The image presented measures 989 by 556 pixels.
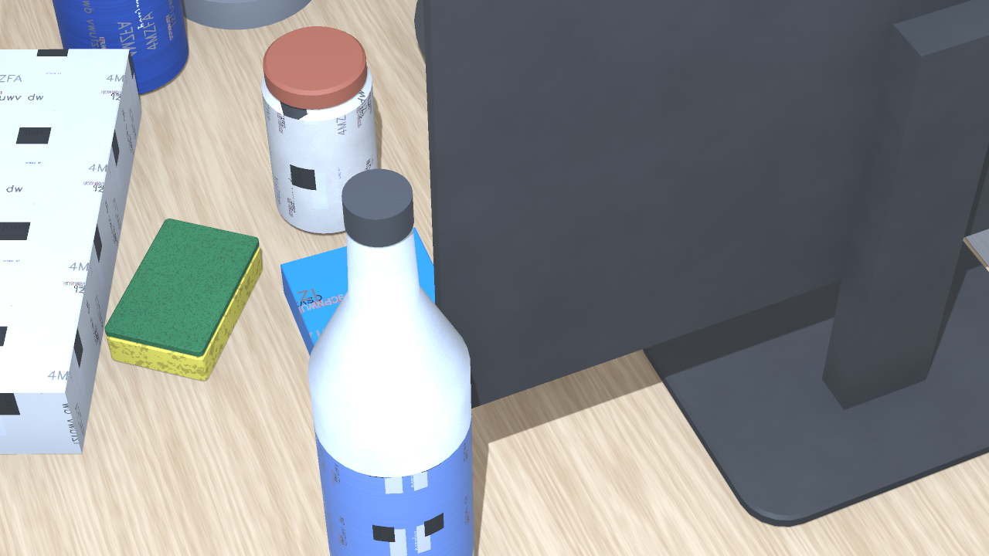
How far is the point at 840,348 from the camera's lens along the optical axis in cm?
106.8

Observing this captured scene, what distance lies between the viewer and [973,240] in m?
1.589

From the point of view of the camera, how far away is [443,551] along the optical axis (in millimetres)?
947

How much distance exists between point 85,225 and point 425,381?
34.9cm

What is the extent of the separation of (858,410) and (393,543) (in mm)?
310

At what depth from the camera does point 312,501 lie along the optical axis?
1.060m

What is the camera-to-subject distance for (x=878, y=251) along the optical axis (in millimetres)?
989

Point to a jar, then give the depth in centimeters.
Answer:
[317, 123], 111.8 centimeters

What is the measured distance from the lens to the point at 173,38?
4.155 feet

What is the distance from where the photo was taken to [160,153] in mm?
1245

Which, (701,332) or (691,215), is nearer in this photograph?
(691,215)

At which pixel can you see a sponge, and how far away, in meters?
[185, 299], 1.122 meters

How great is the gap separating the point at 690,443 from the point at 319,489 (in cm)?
21.3

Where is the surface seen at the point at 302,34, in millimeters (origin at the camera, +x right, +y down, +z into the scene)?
(-115, -146, 1138)

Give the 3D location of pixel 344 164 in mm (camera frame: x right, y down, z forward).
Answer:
(-91, -69, 1149)

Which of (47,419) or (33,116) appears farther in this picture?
(33,116)

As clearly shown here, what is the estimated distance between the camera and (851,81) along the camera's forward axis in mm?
923

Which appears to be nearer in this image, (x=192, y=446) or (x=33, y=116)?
(x=192, y=446)

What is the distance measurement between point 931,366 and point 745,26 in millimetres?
330
